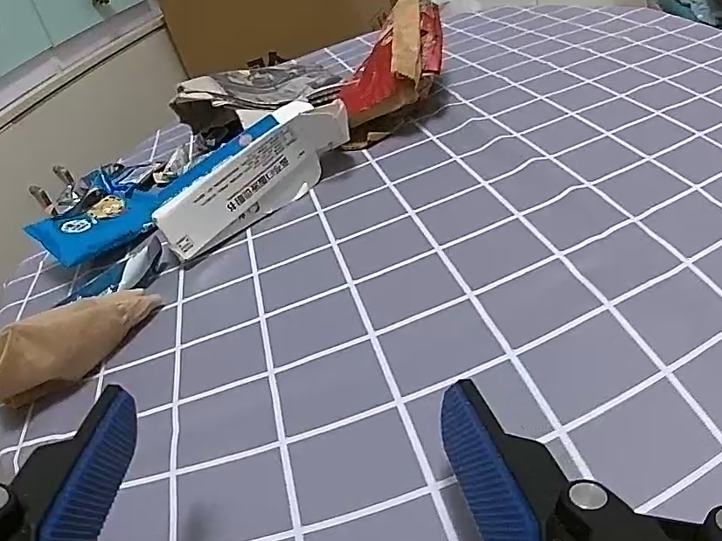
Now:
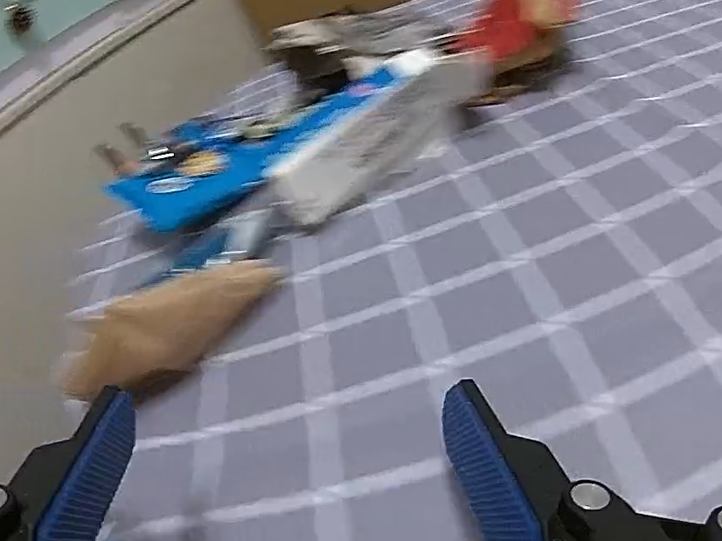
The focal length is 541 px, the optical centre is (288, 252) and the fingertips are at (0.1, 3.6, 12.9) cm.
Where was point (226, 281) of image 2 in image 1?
[113, 307]
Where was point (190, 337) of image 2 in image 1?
[80, 352]
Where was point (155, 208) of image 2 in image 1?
[61, 246]
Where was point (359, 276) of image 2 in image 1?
[224, 301]
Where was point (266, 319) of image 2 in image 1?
[148, 339]
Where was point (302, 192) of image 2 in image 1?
[176, 232]
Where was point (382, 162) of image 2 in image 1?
[256, 203]
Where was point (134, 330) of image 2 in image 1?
[33, 345]
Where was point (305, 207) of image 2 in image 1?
[184, 244]
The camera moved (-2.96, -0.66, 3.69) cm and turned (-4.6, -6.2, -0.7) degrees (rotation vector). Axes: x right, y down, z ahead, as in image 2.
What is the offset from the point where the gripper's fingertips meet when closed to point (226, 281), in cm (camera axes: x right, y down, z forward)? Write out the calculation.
In image 1: (113, 307)
Lens distortion: too large to triangulate
Depth by eye ≈ 20.7 cm
Right of the camera = (x − centre x) × depth / focal length = (226 − 288) × 20.7 / 541 = -2.4 cm
Down from the camera = (y − centre y) × depth / focal length = (281 − 252) × 20.7 / 541 = 1.1 cm
From the fingertips = (right, down, depth) − fingertips = (-2.4, 1.1, 20.7) − (0.1, 3.6, 12.9) = (-2.5, -2.5, 7.8) cm
Would closing now pinch that exact spot? no
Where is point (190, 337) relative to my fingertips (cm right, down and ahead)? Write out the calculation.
In image 1: (80, 352)
Lens distortion: too large to triangulate
Depth by eye ≈ 19.2 cm
Right of the camera = (x − centre x) × depth / focal length = (190 − 288) × 19.2 / 541 = -3.5 cm
Down from the camera = (y − centre y) × depth / focal length = (337 − 252) × 19.2 / 541 = 3.0 cm
From the fingertips = (right, down, depth) − fingertips = (-3.5, 3.0, 19.2) − (0.1, 3.6, 12.9) = (-3.6, -0.6, 6.3) cm
Would closing now pinch that exact spot? no
